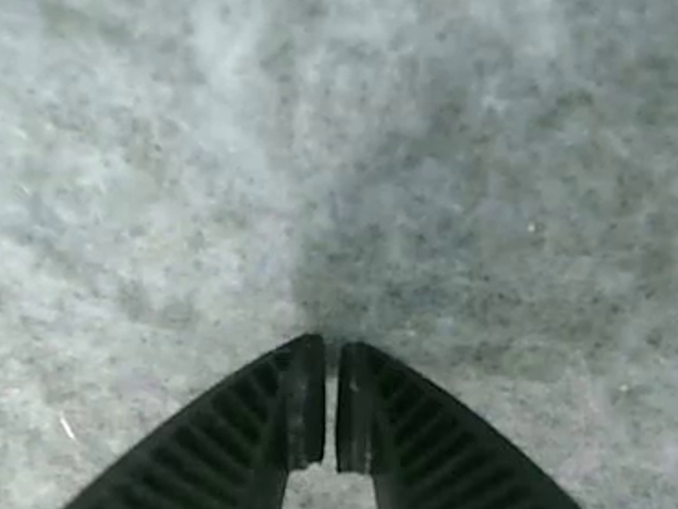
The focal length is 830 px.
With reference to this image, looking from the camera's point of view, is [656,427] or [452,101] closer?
[452,101]

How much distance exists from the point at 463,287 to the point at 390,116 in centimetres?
2.7

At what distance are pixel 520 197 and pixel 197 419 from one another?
0.050 m

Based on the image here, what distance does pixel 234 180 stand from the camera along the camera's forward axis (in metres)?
0.109

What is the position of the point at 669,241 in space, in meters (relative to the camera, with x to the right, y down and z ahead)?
(0.043, -0.002, 0.105)

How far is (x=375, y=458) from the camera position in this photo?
108 mm

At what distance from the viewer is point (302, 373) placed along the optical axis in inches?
4.35

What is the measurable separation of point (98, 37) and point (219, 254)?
0.105 ft

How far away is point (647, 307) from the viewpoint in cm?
11.1

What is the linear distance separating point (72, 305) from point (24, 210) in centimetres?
1.6

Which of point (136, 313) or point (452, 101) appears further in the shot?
point (136, 313)

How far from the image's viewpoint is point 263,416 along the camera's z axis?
0.108 m

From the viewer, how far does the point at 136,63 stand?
0.102 m

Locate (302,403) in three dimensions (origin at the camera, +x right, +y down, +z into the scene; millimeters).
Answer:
(-5, 19, 109)

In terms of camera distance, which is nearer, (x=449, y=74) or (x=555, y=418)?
(x=449, y=74)

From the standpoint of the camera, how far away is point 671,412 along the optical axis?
4.73 inches

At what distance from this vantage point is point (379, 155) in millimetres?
104

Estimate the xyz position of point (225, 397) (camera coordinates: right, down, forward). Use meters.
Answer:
(-0.015, 0.018, 0.109)

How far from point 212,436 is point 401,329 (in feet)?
0.100

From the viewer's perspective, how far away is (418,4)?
0.094 metres
